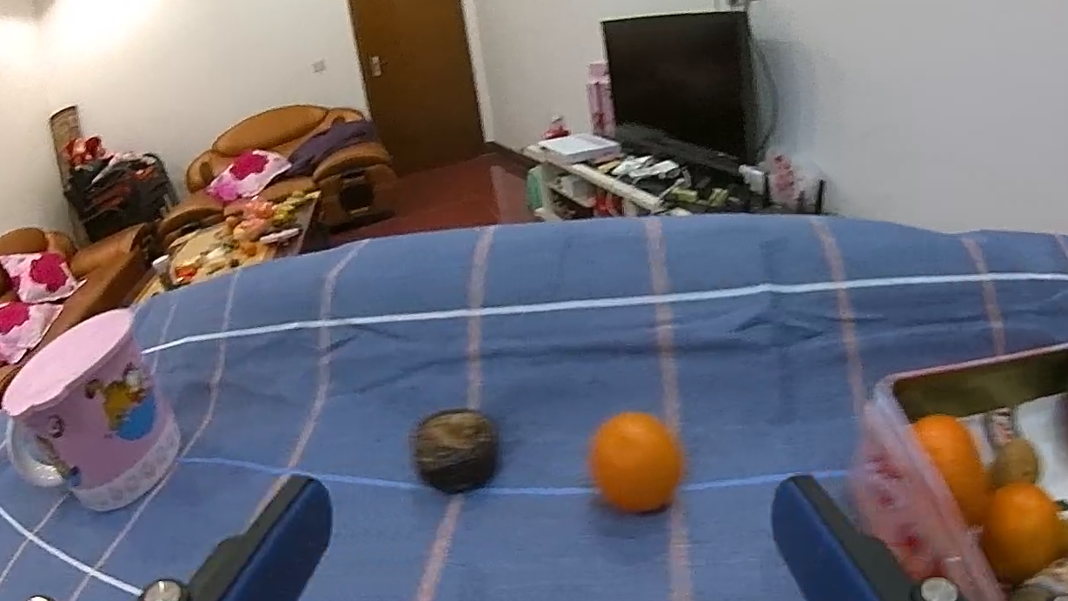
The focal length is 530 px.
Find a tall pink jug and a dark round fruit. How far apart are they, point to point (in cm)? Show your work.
Tall pink jug: at (103, 410), depth ≈ 20.0 cm
Dark round fruit: at (456, 442), depth ≈ 21.3 cm
Difference across the image ≈ 19.1 cm
Depth difference = 21.3 - 20.0 = 1.3 cm
Total distance = √(difference across the image² + depth difference²) = √(19.1² + 1.3²) = 19.1 cm
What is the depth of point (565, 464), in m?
0.22
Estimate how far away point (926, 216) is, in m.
1.00
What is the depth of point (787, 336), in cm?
22.6
